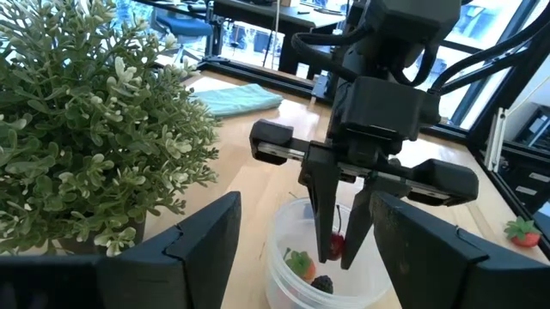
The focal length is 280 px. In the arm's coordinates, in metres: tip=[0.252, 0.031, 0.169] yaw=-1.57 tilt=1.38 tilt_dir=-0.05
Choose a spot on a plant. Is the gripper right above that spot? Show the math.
Plant: pixel (107, 136)
Where the gripper would land: below the picture
Offset right in the picture ≈ -0.108 m
Offset up in the picture ≈ 0.063 m
Picture right, in the arm's axes = (cos(yaw), sin(yaw)) = (cos(-1.57), sin(-1.57)) = (0.001, -1.000)
Picture up, in the arm's axes = (-sin(yaw), cos(yaw)) = (1.000, 0.001)
Move = offset right × picture right + offset up × picture up = -0.108 × (0.001, -1.000) + 0.063 × (1.000, 0.001) = (0.063, 0.108) m
Goal = tip + move = (0.252, 0.031) + (0.063, 0.108) = (0.315, 0.139) m
Distance to move = √(0.063² + 0.108²) = 0.125 m
Lined up (within 0.02 m)? 0.125 ≥ 0.02, so no
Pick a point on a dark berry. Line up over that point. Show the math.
Dark berry: pixel (321, 279)
Where the gripper would land: below the picture
Offset right in the picture ≈ 0.062 m
Offset up in the picture ≈ 0.071 m
Picture right, in the arm's axes = (cos(yaw), sin(yaw)) = (cos(-1.57), sin(-1.57)) = (0.001, -1.000)
Picture up, in the arm's axes = (-sin(yaw), cos(yaw)) = (1.000, 0.001)
Move = offset right × picture right + offset up × picture up = 0.062 × (0.001, -1.000) + 0.071 × (1.000, 0.001) = (0.071, -0.062) m
Goal = tip + move = (0.252, 0.031) + (0.071, -0.062) = (0.323, -0.031) m
Distance to move = √(0.071² + (-0.062)²) = 0.094 m
Already lined up (within 0.02 m)? 0.094 ≥ 0.02, so no
